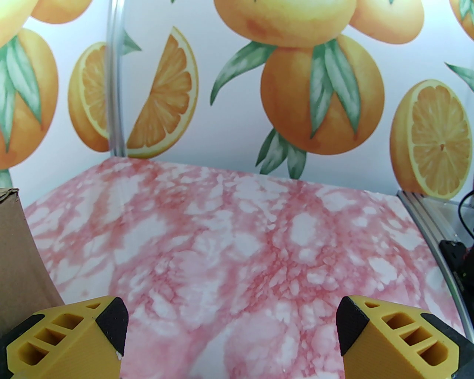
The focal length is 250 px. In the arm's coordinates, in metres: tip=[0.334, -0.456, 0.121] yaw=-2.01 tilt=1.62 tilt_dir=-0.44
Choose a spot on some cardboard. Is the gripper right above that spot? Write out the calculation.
Cardboard: pixel (33, 288)
Where the gripper would land: below the image
Gap right in the image ~ -0.117 m
Gap up in the image ~ 0.014 m
Image right, in the arm's axes = (cos(yaw), sin(yaw)) = (cos(-2.01), sin(-2.01)) = (-0.425, -0.905)
Image up, in the arm's axes = (-sin(yaw), cos(yaw)) = (0.905, -0.425)
Move = gap right * image right + gap up * image up = -0.117 * (-0.425, -0.905) + 0.014 * (0.905, -0.425) = (0.062, 0.100) m
Goal = tip + move = (0.334, -0.456) + (0.062, 0.100) = (0.396, -0.356) m
Length of the move = sqrt(0.062**2 + 0.100**2) = 0.118 m
Lined up (within 0.02 m)? 0.118 >= 0.02, so no
